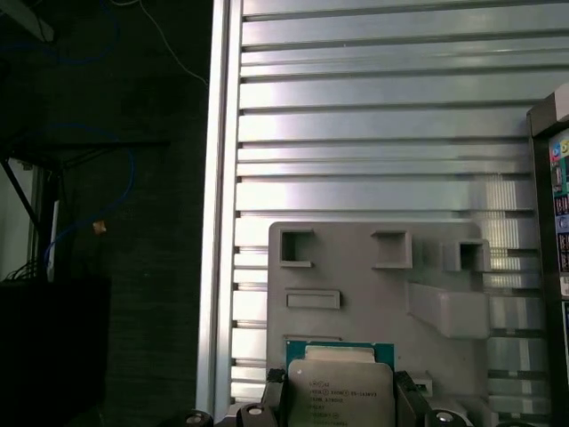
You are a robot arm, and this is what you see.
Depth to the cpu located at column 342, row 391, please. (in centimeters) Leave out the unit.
14.8
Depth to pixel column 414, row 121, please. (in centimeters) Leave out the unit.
38.4
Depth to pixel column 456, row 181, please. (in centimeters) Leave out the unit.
37.2
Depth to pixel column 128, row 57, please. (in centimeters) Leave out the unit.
139.4
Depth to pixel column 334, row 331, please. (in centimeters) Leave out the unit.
35.5
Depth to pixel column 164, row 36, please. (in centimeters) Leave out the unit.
138.3
